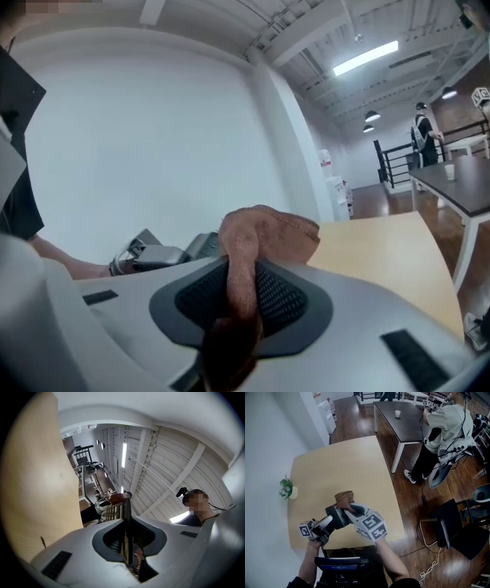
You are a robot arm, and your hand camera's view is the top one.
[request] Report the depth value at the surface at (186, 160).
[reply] 74.7 cm.
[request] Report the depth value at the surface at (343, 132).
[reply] 383.8 cm.
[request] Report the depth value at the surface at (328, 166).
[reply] 176.0 cm.
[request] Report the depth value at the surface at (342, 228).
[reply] 59.7 cm.
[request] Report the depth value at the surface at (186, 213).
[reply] 71.4 cm.
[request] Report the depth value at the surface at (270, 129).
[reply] 137.2 cm.
